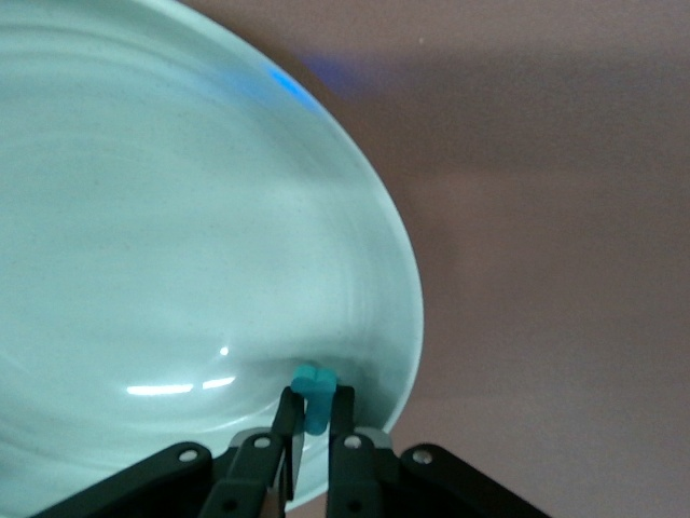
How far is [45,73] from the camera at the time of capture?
0.356 feet

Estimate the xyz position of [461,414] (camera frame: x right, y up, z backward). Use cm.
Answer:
(5.0, -6.7, -18.2)

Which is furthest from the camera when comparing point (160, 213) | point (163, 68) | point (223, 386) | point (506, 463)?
point (506, 463)

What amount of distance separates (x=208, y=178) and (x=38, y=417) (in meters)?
0.125

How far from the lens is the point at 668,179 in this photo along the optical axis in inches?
5.26

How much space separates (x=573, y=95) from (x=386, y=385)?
11.0 cm

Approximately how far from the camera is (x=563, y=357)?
168mm

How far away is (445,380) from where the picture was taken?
0.562 ft

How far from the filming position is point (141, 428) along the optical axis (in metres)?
0.171

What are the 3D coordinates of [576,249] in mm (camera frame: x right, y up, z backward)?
(80, 4, -145)

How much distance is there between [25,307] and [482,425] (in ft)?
0.610

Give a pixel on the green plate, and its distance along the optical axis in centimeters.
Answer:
[162, 215], 13.0 centimeters

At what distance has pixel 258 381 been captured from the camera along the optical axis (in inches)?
6.37

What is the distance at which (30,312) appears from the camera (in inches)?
5.65

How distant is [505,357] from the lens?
0.547ft

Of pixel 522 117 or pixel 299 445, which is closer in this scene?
pixel 522 117
